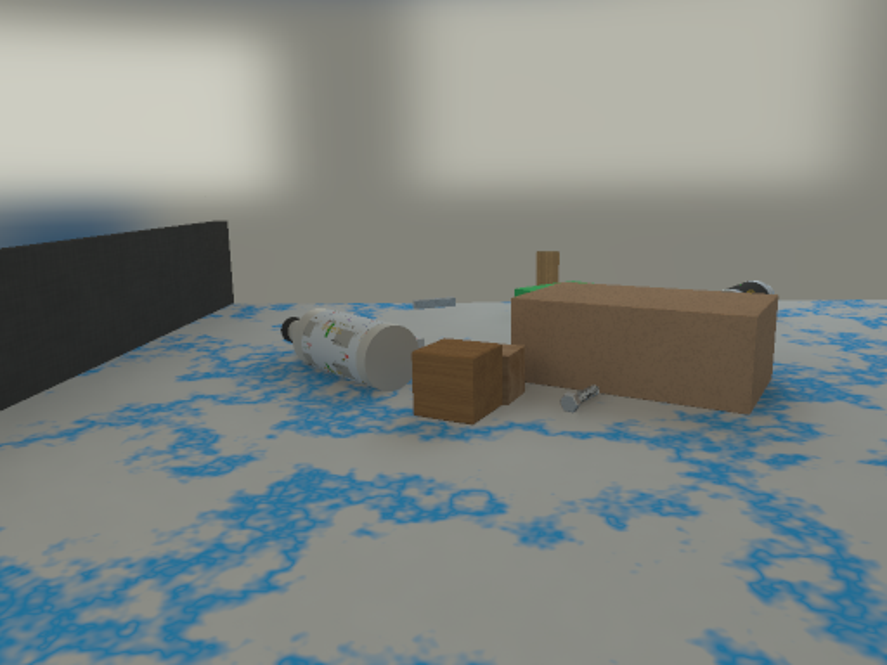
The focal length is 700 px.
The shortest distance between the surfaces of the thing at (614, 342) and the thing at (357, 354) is 9.2cm.
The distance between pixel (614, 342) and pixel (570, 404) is 8.0cm.
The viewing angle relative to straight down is 78 deg.
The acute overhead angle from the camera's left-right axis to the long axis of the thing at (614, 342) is 32 deg.
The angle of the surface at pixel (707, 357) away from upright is 0 deg.
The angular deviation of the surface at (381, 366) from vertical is 0 deg.
